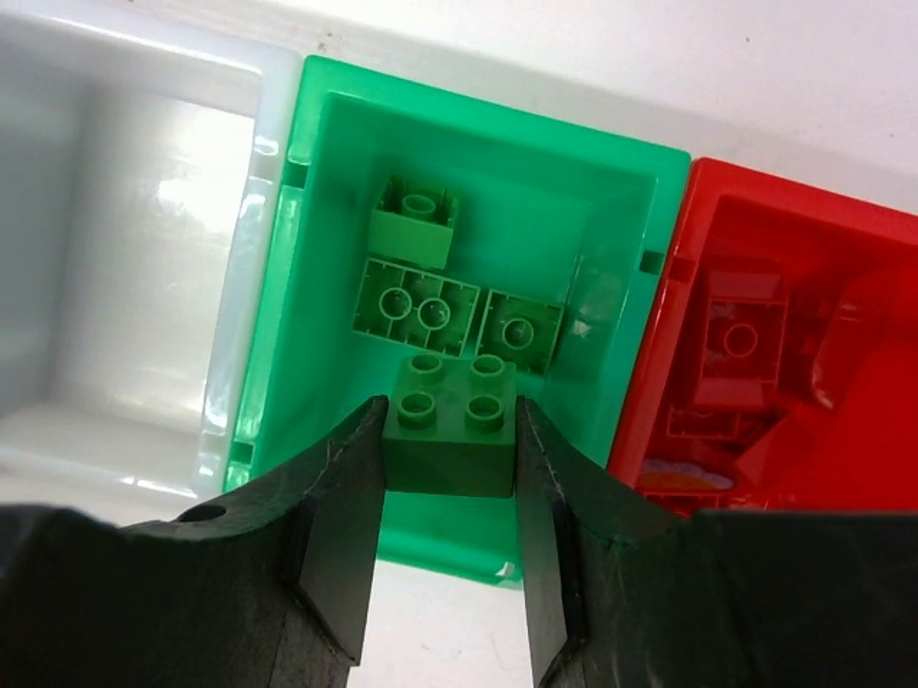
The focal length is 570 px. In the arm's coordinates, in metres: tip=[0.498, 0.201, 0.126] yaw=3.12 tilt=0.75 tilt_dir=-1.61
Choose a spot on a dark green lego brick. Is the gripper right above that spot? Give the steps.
Dark green lego brick: pixel (451, 422)
Going straight down, the gripper lands at: (450, 411)
Gap right in the picture ≈ 0.001 m
Gap up in the picture ≈ 0.001 m
Picture right, in the arm's axes = (cos(yaw), sin(yaw)) = (cos(3.12), sin(3.12)) = (-1.000, 0.022)
Picture up, in the arm's axes = (-sin(yaw), cos(yaw)) = (-0.022, -1.000)
Move = gap right * picture right + gap up * picture up = 0.001 * (-1.000, 0.022) + 0.001 * (-0.022, -1.000) = (-0.001, -0.001) m
New position = tip + move = (0.498, 0.201) + (-0.001, -0.001) = (0.497, 0.200) m
Length of the move = sqrt((-0.001)^2 + (-0.001)^2) = 0.001 m
Lined up (within 0.02 m)? 0.001 < 0.02, so yes
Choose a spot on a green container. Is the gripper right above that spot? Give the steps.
Green container: pixel (565, 221)
Going straight down, the gripper lands at: (450, 411)
Gap right in the picture ≈ 0.048 m
Gap up in the picture ≈ 0.058 m
Picture right, in the arm's axes = (cos(yaw), sin(yaw)) = (cos(3.12), sin(3.12)) = (-1.000, 0.022)
Picture up, in the arm's axes = (-sin(yaw), cos(yaw)) = (-0.022, -1.000)
Move = gap right * picture right + gap up * picture up = 0.048 * (-1.000, 0.022) + 0.058 * (-0.022, -1.000) = (-0.049, -0.057) m
New position = tip + move = (0.498, 0.201) + (-0.049, -0.057) = (0.449, 0.144) m
Length of the move = sqrt((-0.049)^2 + (-0.057)^2) = 0.075 m
Lined up (within 0.02 m)? 0.075 >= 0.02, so no
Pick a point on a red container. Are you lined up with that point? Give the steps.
Red container: pixel (772, 400)
Going straight down, the gripper lands at: (450, 411)
Gap right in the picture ≈ 0.131 m
Gap up in the picture ≈ -0.016 m
Picture right, in the arm's axes = (cos(yaw), sin(yaw)) = (cos(3.12), sin(3.12)) = (-1.000, 0.022)
Picture up, in the arm's axes = (-sin(yaw), cos(yaw)) = (-0.022, -1.000)
Move = gap right * picture right + gap up * picture up = 0.131 * (-1.000, 0.022) + (-0.016) * (-0.022, -1.000) = (-0.131, 0.019) m
New position = tip + move = (0.498, 0.201) + (-0.131, 0.019) = (0.367, 0.220) m
Length of the move = sqrt((-0.131)^2 + 0.019^2) = 0.132 m
Lined up (within 0.02 m)? 0.132 >= 0.02, so no
